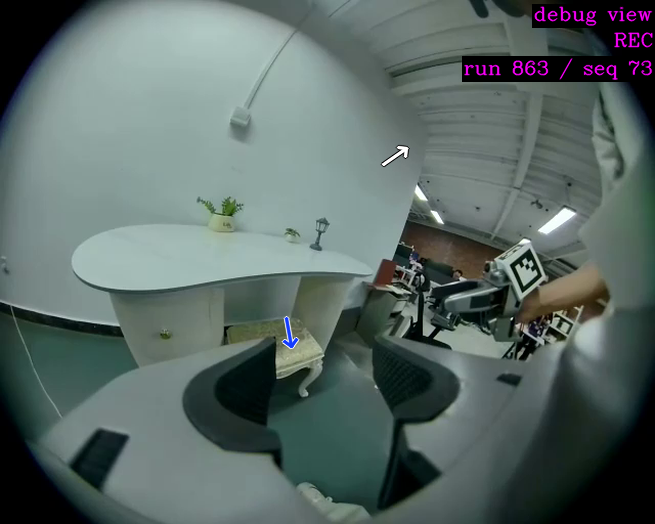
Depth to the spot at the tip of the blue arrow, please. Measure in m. 0.62 metres.
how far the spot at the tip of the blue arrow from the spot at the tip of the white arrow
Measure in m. 2.24 metres.
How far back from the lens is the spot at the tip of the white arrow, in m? 1.50 metres.
